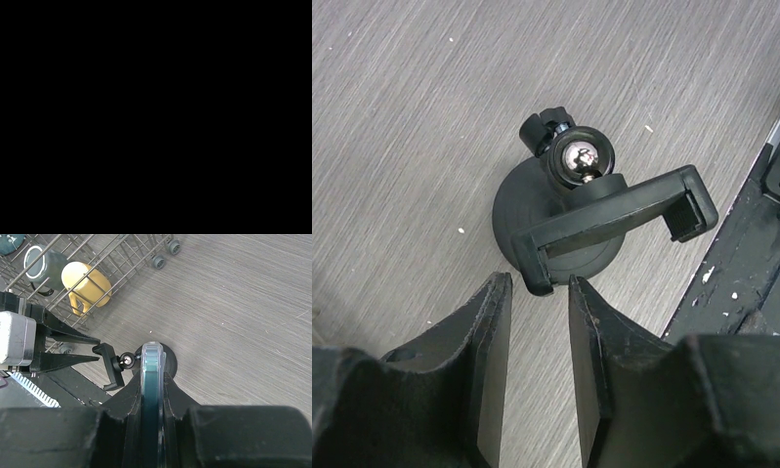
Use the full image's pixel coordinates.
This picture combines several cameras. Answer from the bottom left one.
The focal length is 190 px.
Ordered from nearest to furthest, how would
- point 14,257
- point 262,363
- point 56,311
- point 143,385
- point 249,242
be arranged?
point 143,385 → point 262,363 → point 249,242 → point 56,311 → point 14,257

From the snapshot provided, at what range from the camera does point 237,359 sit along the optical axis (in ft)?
1.402

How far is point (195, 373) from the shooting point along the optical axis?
0.444 metres

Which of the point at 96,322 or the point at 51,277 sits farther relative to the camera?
the point at 96,322

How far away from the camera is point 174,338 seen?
464mm

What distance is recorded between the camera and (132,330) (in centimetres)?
49.0

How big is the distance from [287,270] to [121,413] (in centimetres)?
51.3

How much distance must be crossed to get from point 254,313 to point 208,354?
14.0cm

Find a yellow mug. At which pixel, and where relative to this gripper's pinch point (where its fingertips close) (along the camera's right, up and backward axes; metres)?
(88, 282), offset (-0.131, 0.151, -0.222)

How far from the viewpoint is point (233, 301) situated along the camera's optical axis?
443 mm

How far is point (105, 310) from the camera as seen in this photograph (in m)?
0.514

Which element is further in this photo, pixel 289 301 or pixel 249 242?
pixel 249 242

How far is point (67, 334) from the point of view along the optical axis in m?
0.257

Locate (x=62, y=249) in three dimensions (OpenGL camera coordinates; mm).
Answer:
(-280, 300, -559)

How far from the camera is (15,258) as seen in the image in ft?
1.905

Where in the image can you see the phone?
(151, 358)

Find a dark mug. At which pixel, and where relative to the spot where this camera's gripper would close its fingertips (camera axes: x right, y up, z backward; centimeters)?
(46, 263), offset (-23.4, 20.6, -25.7)

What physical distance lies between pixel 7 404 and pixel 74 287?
44.4 centimetres

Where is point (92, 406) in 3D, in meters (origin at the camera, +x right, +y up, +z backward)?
(-0.167, -0.142, -0.492)

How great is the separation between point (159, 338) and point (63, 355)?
260 mm
